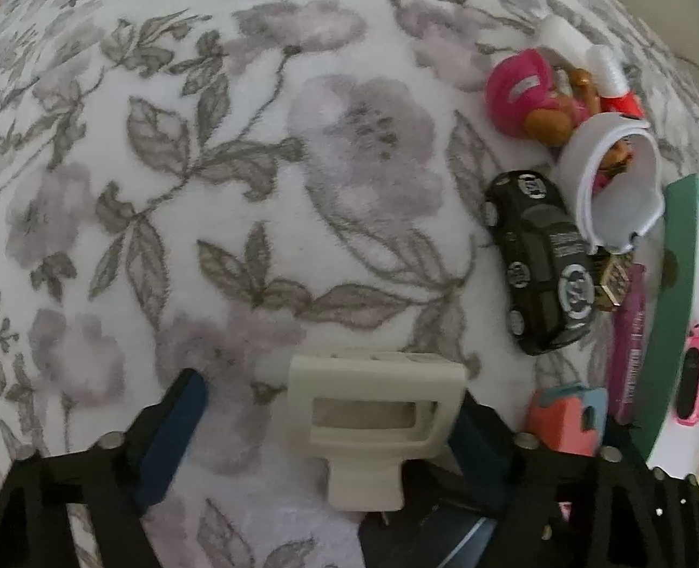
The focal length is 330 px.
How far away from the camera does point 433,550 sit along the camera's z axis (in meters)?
0.064

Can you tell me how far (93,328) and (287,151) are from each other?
0.092 m

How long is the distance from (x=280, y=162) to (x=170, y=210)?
0.040 metres

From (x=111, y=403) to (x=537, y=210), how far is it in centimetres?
15.7

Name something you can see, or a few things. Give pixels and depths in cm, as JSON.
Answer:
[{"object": "floral cloth", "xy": [209, 184], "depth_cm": 9.8}]

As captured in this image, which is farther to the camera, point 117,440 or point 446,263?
point 446,263

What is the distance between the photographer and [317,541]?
90 mm

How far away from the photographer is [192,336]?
0.307 feet

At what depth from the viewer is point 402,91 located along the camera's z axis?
107mm

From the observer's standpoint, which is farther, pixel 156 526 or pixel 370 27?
pixel 370 27

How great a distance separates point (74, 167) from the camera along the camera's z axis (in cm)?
9.5

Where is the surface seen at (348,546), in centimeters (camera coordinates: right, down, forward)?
(0.3, 9.2, 9.1)

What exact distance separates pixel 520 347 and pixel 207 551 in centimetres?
13.5

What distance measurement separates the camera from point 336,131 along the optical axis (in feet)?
0.338

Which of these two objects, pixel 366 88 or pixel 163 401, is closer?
pixel 163 401

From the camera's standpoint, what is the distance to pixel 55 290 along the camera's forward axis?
0.090m

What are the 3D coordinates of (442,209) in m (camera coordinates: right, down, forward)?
(0.031, -0.024, 0.103)

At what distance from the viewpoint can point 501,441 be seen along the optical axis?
7.3 centimetres
